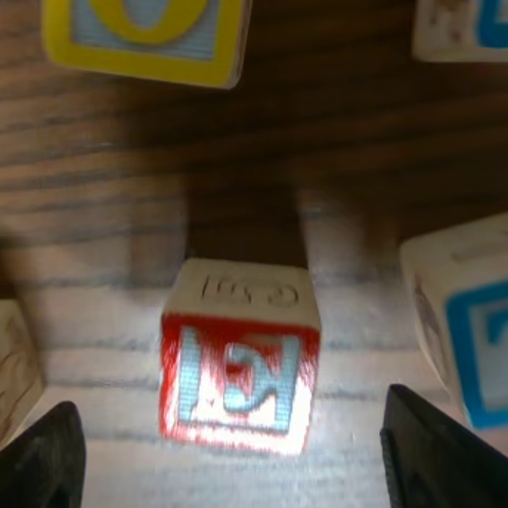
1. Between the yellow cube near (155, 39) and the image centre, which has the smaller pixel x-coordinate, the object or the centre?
the object
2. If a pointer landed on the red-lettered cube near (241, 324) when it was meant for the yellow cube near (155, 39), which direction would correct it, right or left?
left
